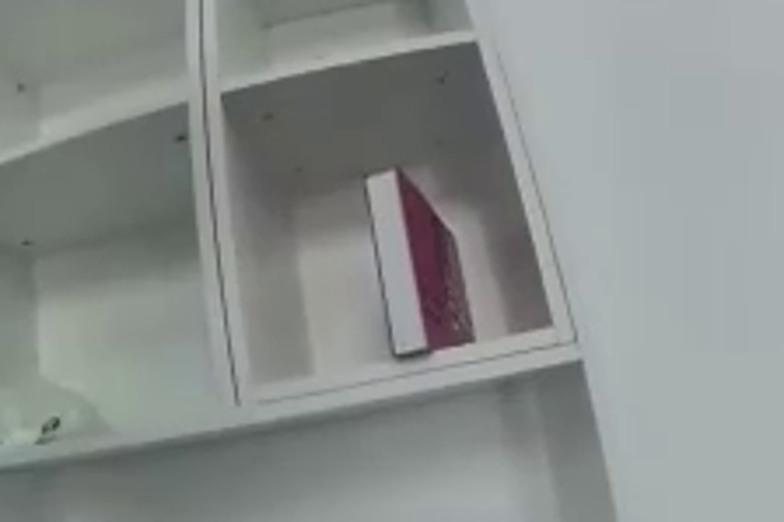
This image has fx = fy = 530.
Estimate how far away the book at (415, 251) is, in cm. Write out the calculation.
Actual size ≈ 16.3 cm
Opposite edges: (398, 168), (436, 353)
Apparent size = sqrt((436 - 398)^2 + (353 - 168)^2) = 189 px
Depth = focal length * actual size / apparent size = 530 * 16.3 / 189 = 45.7 cm
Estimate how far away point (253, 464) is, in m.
0.639
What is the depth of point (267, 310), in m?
0.507
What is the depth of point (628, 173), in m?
0.679
